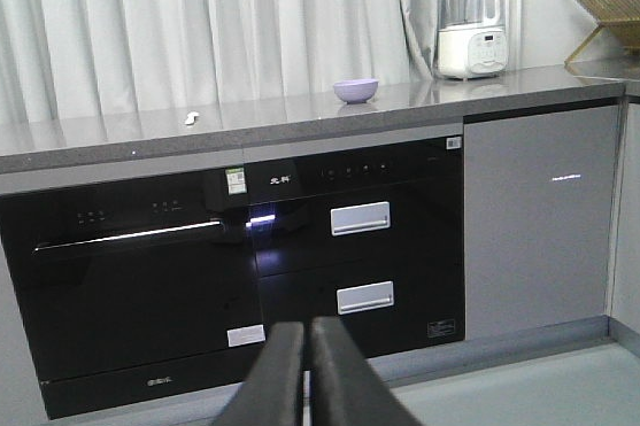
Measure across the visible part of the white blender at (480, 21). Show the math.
True size ≈ 22.7 cm
Edges: (440, 21), (503, 21)
Size in pixels = 503 - 440 = 63 px
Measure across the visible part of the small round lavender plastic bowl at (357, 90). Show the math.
True size ≈ 11.1 cm
Edges: (336, 93), (376, 89)
Size in pixels = sqrt((376 - 336)^2 + (93 - 89)^2) = 40 px
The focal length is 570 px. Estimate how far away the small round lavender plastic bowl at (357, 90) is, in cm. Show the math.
Distance from the camera = focal length * true size / size in pixels = 570 * 11.1 / 40 = 158.2 cm
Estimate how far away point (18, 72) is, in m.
1.838
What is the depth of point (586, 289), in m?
1.735
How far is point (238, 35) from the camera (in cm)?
193.7
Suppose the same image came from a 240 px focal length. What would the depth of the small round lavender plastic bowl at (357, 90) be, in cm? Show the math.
Distance from the camera = focal length * true size / size in pixels = 240 * 11.1 / 40 = 66.6 cm
